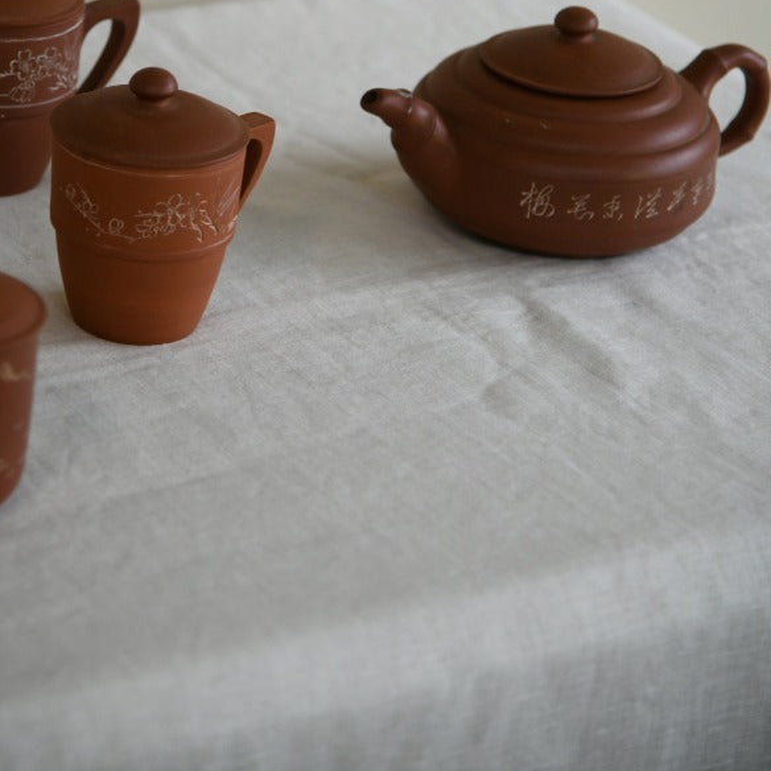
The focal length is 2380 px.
Distance between the small lidded cup at pixel (148,202) and the teapot body at pixel (568,164) please
(A) 15.1 inches (B) 61.6 inches (C) 30.5 inches (D) 7.5 inches
(D)
Would the cup handle at pixel (118,33) be farther from the viewpoint than point (209,405)?
(A) No (B) Yes
(B)
am i right that point (481,17) is further from camera than the teapot body at pixel (568,164)
(A) Yes (B) No
(A)
Find the depth of the small lidded cup at pixel (148,202).
(A) 71.6 inches (B) 34.3 inches (C) 149.7 inches
(B)
camera to point (751,552) distance pls
(A) 32.5 inches (B) 155.7 inches (C) 71.2 inches
(A)
How far into the scene is point (163,330), counting from the camera?
(A) 35.6 inches (B) 20.2 inches (C) 62.8 inches
(A)
